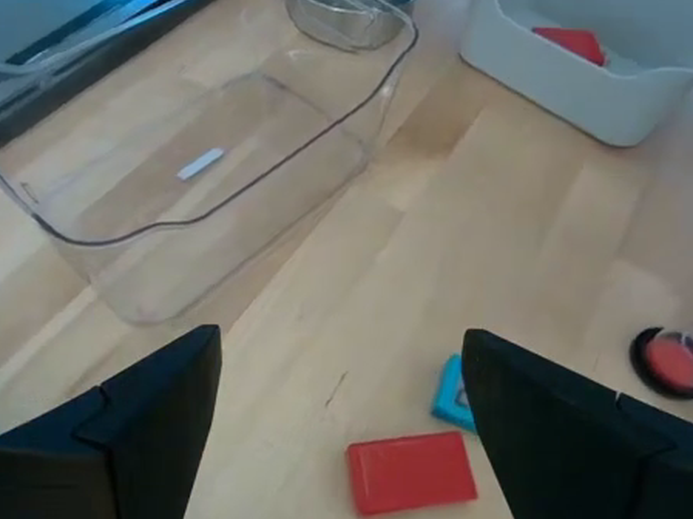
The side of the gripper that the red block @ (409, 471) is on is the right.
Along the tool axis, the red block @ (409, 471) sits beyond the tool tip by 0.108m.
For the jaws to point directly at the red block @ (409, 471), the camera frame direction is down.
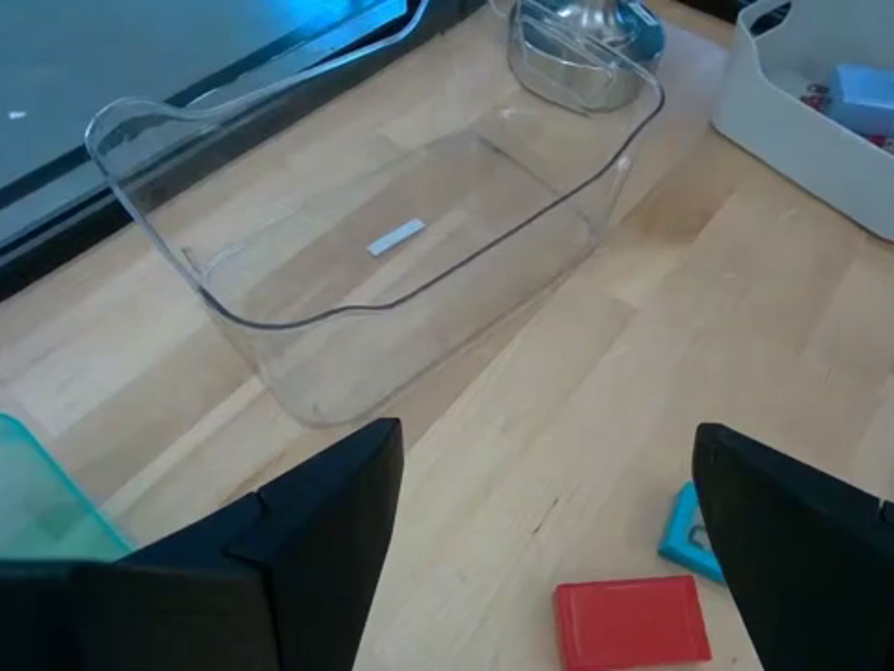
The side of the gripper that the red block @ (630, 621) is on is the right.
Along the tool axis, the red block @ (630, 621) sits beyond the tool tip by 0.103m.
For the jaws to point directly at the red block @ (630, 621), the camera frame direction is down.
